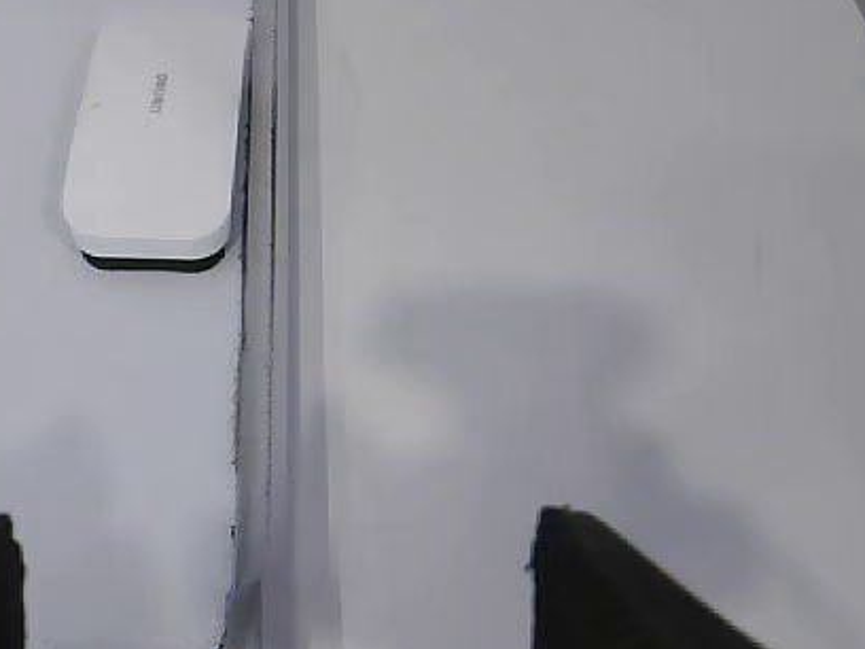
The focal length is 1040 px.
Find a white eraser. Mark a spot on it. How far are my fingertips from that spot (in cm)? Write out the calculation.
Where the fingertips would meet: at (272, 578), depth ≈ 12.1 cm
White eraser: at (147, 191), depth ≈ 37.2 cm
Ahead = object depth - fingertip depth = 37.2 - 12.1 = 25.1 cm
Right of the fingertips ≈ -4.7 cm
Down from the fingertips ≈ -8.5 cm
Distance = sqrt(ahead^2 + right^2 + down^2) = sqrt(25.1^2 + (-4.7)^2 + (-8.5)^2) = 26.9 cm
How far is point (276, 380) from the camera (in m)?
0.357
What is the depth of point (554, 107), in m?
0.450
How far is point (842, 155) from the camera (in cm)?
43.3
